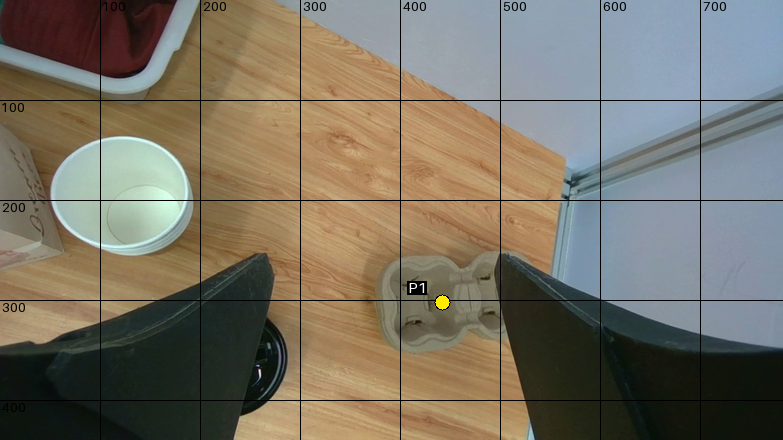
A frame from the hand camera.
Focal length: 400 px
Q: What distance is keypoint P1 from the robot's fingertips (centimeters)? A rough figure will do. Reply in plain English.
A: I'd put it at 34 cm.
